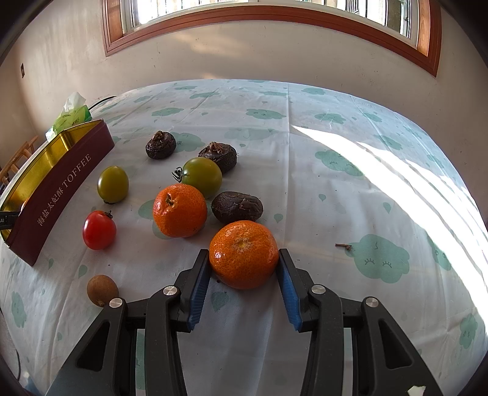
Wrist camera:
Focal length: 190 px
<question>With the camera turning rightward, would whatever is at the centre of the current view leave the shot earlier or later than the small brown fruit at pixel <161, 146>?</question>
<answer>Later</answer>
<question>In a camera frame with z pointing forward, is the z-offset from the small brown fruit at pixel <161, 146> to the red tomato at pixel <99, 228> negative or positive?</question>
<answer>Negative</answer>
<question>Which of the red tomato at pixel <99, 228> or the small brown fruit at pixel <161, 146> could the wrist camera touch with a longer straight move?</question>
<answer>The small brown fruit</answer>
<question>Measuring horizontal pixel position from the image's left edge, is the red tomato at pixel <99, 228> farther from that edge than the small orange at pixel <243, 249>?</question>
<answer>No</answer>
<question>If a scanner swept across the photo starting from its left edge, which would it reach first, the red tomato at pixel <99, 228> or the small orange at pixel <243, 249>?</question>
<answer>The red tomato</answer>
